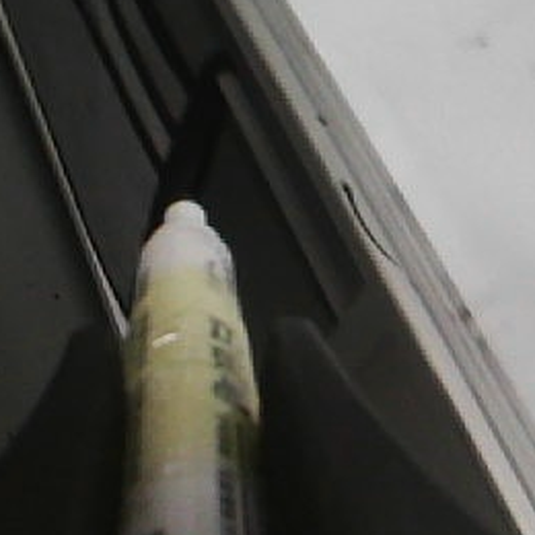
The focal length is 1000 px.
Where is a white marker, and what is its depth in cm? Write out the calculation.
Position in the image: (188, 379)
Endpoints: (127, 422), (257, 425)
Size in pixels = √((257 - 127)² + (425 - 422)²) = 130 px
Real size ≈ 1.3 cm
Depth = focal length × real size / size in pixels = 1000 × 1.3 / 130 = 10.0 cm
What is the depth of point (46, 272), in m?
1.242
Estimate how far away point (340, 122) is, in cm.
34.2
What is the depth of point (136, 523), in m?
0.087
